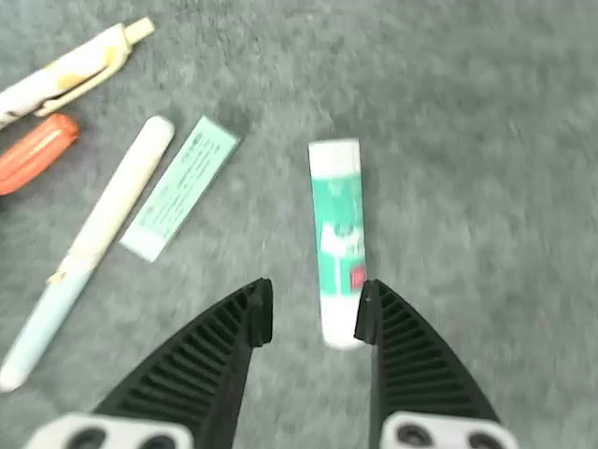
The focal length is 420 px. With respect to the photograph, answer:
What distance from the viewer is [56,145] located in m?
0.176

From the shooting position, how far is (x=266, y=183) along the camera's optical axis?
0.184 m

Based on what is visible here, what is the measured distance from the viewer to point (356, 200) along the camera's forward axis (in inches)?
6.98

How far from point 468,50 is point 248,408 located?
0.188 metres

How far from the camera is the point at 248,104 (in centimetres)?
17.6

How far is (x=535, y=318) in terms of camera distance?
19.2 centimetres

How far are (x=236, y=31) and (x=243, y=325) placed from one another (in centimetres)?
11.8

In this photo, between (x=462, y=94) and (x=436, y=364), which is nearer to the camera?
(x=436, y=364)

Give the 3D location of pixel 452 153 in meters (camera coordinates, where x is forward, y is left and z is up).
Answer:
(0.177, -0.066, 0.028)

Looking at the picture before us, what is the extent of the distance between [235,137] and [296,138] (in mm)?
26

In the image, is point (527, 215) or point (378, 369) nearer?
point (378, 369)

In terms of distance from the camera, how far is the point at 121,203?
186 mm

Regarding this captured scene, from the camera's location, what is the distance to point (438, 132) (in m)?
0.175

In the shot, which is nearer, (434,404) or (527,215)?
(434,404)

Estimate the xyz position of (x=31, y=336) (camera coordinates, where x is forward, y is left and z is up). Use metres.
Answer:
(0.203, 0.126, -0.055)

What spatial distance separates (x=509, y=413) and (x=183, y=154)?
0.194 m

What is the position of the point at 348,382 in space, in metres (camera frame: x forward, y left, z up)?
(0.203, -0.026, -0.077)

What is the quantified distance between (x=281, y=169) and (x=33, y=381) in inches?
6.47

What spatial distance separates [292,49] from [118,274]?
4.98 inches

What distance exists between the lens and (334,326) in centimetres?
18.8

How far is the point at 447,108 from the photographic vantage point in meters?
0.173
